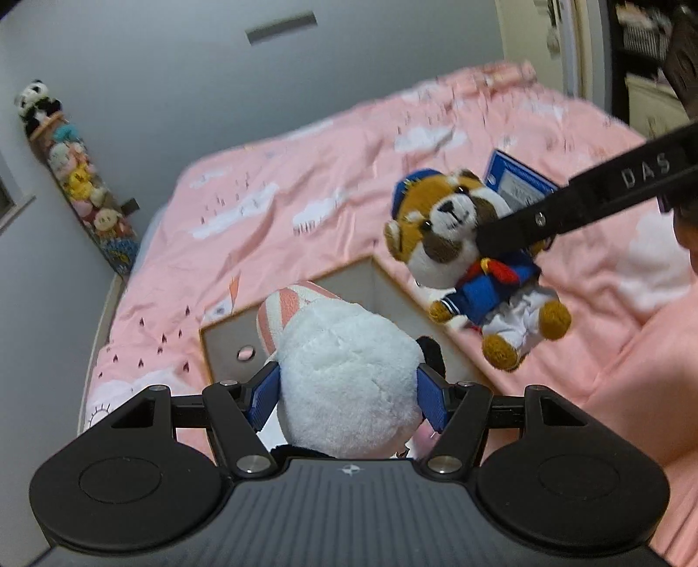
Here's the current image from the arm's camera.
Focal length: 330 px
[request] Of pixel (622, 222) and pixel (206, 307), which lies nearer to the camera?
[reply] pixel (622, 222)
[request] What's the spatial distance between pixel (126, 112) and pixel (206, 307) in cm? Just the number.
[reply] 166.7
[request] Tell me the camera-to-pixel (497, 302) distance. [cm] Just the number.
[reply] 18.7
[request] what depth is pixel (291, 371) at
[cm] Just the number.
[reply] 12.9
